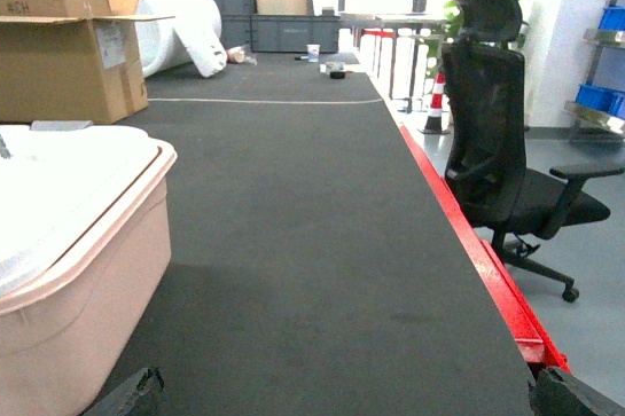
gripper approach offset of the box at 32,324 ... 15.2 cm.
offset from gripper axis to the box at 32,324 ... Left 17.9 cm, down 9.7 cm.
